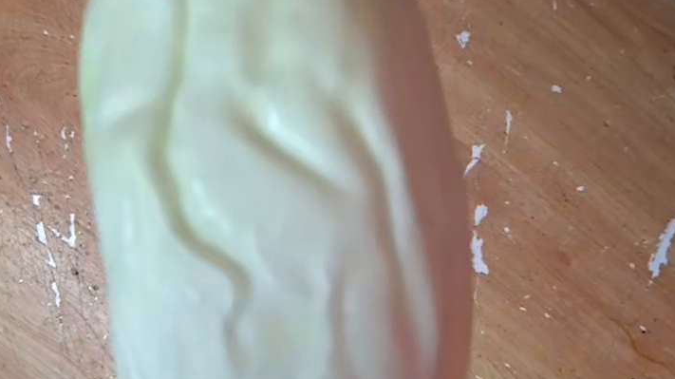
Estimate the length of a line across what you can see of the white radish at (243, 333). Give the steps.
Real span ~ 4.1 cm
Endpoints: (112, 351), (472, 303)
Apparent span = sqrt((472 - 112)**2 + (351 - 303)**2) = 363 px
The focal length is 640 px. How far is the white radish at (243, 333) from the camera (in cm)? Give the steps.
Distance from the camera = focal length * real span / apparent span = 640 * 4.1 / 363 = 7.2 cm
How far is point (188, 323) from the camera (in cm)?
6.8
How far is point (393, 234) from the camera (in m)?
0.067
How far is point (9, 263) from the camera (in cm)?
33.4
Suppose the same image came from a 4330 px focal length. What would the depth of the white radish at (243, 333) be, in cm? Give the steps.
Distance from the camera = focal length * real span / apparent span = 4330 * 4.1 / 363 = 48.9 cm
